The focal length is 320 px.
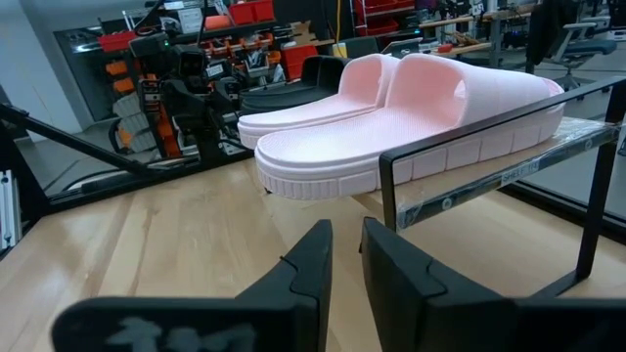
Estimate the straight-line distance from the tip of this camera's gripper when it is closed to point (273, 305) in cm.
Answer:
7.6

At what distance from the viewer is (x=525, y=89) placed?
0.211 metres

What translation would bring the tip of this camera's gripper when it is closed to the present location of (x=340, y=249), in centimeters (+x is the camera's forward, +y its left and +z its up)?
(25.6, -2.0, -6.4)

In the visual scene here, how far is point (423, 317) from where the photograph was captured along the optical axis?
0.058 metres

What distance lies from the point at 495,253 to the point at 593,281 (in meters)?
0.079

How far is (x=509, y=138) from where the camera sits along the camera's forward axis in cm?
20.7

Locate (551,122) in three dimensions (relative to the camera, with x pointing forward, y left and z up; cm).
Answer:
(21.3, -16.1, 3.8)

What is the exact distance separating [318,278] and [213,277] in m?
0.316

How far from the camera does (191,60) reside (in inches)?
22.60

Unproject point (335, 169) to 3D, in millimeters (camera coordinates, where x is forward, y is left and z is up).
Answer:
(185, -13, 5)

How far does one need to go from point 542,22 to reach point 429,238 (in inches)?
163.27

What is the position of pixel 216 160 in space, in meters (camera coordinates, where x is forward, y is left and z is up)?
(0.669, 0.207, 0.036)

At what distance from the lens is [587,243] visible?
0.913 ft

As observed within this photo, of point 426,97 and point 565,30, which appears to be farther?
point 565,30

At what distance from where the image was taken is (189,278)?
0.350 m

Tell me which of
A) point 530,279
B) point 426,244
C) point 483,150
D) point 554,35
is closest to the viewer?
point 483,150

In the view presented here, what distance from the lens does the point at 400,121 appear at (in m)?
0.236

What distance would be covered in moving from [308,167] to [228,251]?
243 millimetres

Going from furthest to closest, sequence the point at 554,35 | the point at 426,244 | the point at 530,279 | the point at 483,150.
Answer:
the point at 554,35, the point at 426,244, the point at 530,279, the point at 483,150

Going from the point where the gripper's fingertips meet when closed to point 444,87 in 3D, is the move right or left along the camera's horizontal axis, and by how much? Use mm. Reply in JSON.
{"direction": "right", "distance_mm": 81}

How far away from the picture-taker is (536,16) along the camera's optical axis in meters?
3.360

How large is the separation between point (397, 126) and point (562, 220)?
28.0cm

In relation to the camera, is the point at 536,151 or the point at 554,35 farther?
the point at 554,35

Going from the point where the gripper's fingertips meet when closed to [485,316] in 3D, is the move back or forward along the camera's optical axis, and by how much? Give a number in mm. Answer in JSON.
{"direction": "back", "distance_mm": 69}

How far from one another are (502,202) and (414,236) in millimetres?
136

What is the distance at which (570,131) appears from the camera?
228 mm

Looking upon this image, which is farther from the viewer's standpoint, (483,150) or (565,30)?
(565,30)
